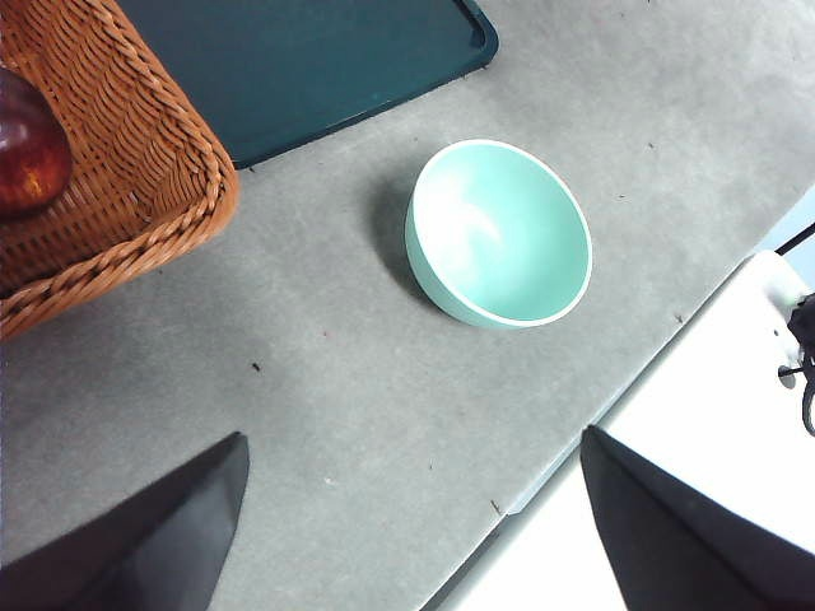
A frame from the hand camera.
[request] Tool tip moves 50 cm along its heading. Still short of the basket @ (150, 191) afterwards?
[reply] no
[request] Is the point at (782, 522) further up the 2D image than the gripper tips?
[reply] no
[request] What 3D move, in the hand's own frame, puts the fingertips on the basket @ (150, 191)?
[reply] left 0.138 m; up 0.022 m; forward 0.195 m
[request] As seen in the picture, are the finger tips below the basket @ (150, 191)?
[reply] yes
